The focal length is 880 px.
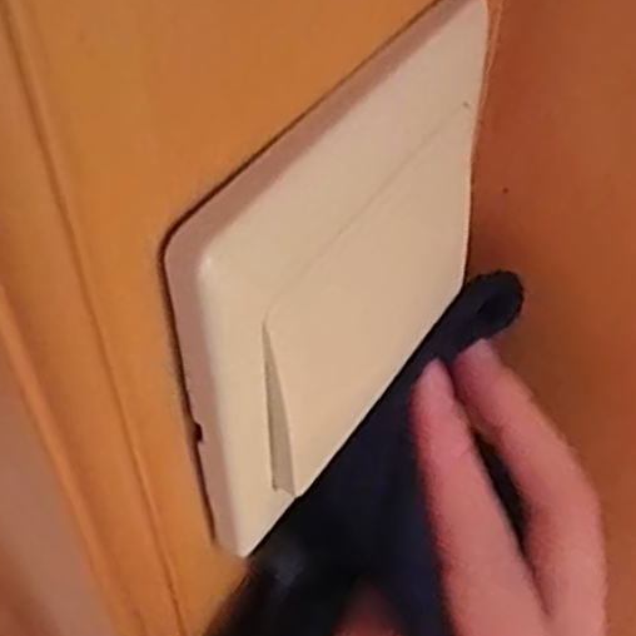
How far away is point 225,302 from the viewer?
4.87 inches

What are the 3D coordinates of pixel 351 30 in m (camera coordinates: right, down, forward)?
(0.005, -0.045, 0.139)

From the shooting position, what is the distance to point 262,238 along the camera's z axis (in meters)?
0.12

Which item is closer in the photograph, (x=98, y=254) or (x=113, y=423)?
(x=98, y=254)

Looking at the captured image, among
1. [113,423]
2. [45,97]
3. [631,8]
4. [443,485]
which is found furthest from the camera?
[631,8]

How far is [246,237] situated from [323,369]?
0.04 m

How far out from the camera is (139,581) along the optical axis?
164 mm

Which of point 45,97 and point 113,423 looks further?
point 113,423

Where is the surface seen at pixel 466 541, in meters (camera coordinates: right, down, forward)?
(0.032, 0.048, 0.188)

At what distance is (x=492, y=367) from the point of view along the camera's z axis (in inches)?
8.09

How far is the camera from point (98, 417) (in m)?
0.12

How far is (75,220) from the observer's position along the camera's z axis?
99mm

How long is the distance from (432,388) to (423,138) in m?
0.06

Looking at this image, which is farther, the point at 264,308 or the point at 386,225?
the point at 386,225

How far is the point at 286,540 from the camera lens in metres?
0.20

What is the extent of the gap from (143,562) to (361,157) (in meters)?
0.08

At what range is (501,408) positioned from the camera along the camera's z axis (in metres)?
0.20

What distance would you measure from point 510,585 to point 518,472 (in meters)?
0.03

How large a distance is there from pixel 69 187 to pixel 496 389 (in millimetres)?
132

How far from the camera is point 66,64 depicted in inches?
3.45

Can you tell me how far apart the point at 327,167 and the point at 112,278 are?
1.57 inches

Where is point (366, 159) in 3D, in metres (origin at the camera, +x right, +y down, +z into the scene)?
(0.008, -0.026, 0.143)

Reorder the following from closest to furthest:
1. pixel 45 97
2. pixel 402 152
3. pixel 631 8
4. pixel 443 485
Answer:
pixel 45 97 < pixel 402 152 < pixel 443 485 < pixel 631 8
